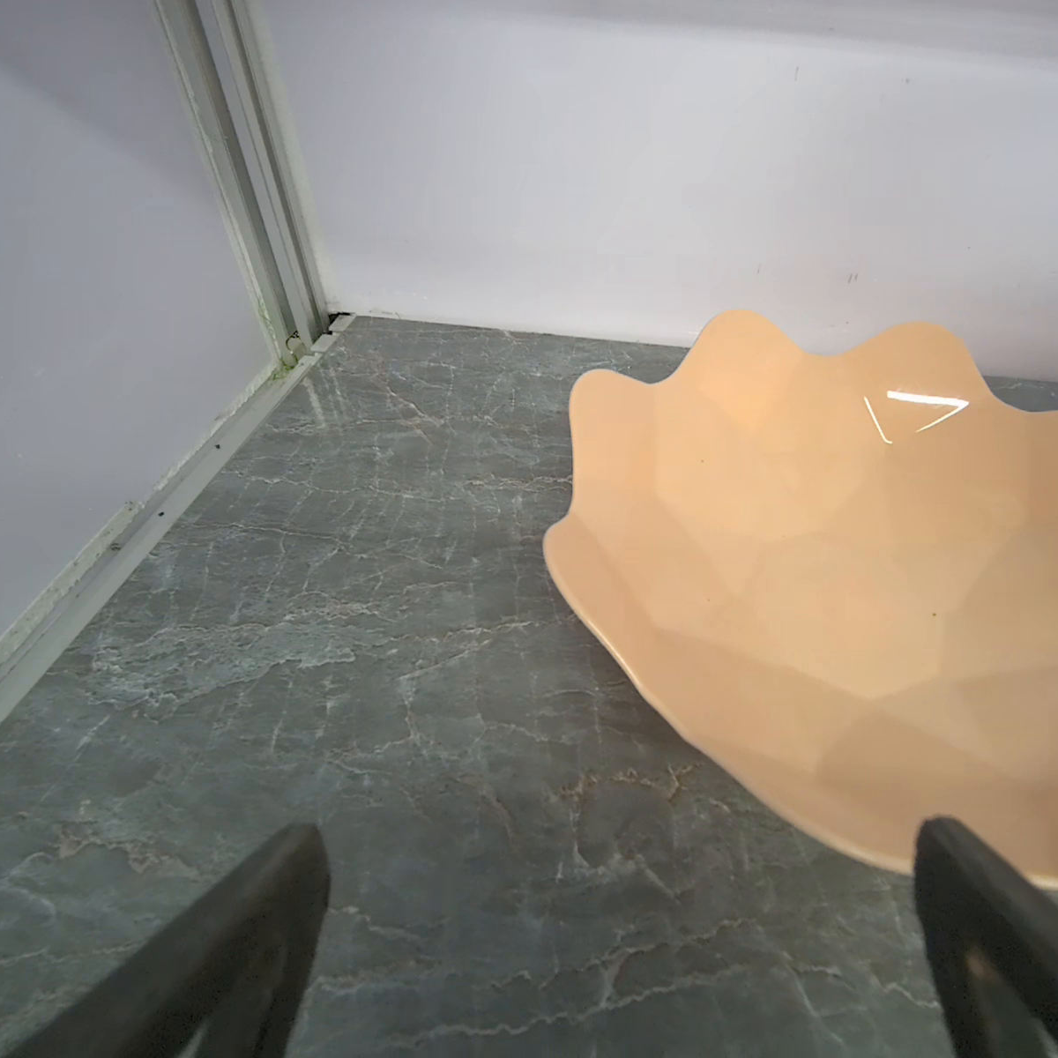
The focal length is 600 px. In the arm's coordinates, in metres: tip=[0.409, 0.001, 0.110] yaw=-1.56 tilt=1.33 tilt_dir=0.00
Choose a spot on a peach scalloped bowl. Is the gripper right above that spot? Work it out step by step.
Peach scalloped bowl: pixel (940, 596)
Spot straight below the gripper: (586, 1028)
Error right in the picture ≈ 0.150 m
Error up in the picture ≈ 0.134 m
Picture right, in the arm's axes = (cos(yaw), sin(yaw)) = (cos(-1.56), sin(-1.56)) = (0.011, -1.000)
Picture up, in the arm's axes = (-sin(yaw), cos(yaw)) = (1.000, 0.011)
Move = error right × picture right + error up × picture up = 0.150 × (0.011, -1.000) + 0.134 × (1.000, 0.011) = (0.136, -0.149) m
Target = tip + move = (0.409, 0.001) + (0.136, -0.149) = (0.545, -0.148) m
Length of the move = √(0.136² + (-0.149)²) = 0.202 m
Lined up (within 0.02 m)? 0.202 ≥ 0.02, so no
